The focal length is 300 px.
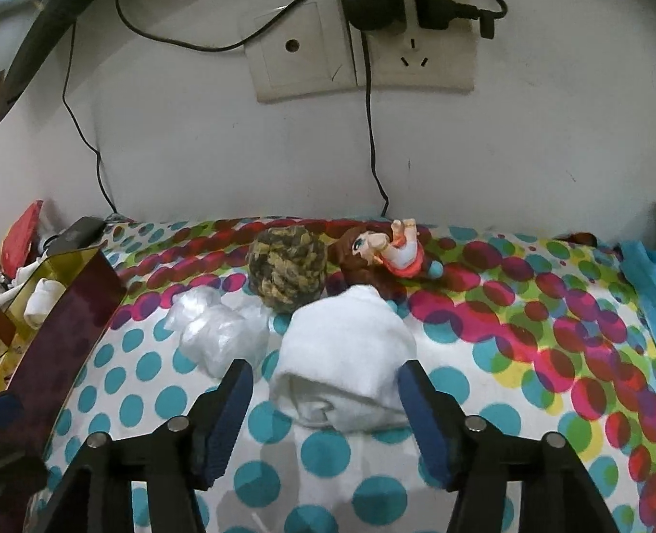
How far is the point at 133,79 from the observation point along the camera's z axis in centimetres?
17.0

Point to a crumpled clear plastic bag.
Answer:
[217,333]

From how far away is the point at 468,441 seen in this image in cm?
6.3

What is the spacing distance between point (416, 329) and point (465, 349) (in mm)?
31

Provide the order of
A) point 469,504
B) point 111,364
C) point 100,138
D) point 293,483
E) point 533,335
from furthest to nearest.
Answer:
point 100,138, point 111,364, point 533,335, point 293,483, point 469,504

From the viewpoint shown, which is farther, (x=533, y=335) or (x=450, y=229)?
(x=450, y=229)

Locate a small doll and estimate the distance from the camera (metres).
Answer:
(388,254), 0.157 metres

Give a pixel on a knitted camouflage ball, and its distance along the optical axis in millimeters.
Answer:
(287, 268), 157 millimeters

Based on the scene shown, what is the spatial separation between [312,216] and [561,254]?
21.3 cm

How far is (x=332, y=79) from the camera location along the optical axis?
0.554ft

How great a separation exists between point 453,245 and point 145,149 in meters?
0.27

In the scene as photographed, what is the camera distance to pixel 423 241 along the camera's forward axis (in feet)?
0.74

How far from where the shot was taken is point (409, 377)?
98 millimetres

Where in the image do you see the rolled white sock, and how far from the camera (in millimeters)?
(349,362), 109 millimeters

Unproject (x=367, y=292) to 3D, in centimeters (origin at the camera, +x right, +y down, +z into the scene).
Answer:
(1.8, 1.2, 13.5)

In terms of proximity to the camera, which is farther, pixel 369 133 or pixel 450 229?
pixel 450 229

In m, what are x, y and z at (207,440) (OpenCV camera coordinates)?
(-0.032, 0.045, 0.064)

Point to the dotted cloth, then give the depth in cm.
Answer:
[373, 502], 9.6 cm

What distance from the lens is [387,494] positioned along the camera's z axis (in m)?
0.10

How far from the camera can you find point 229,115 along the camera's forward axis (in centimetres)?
19.3

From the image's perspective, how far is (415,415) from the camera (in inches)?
3.41

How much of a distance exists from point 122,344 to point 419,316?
0.705 feet
